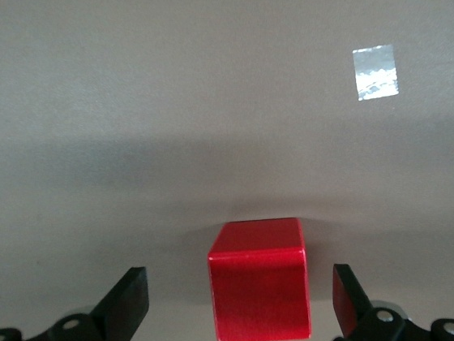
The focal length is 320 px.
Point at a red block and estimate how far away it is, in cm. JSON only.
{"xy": [256, 258], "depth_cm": 15.7}
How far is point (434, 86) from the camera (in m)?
0.188
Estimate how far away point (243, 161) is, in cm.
19.8
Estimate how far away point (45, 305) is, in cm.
21.5
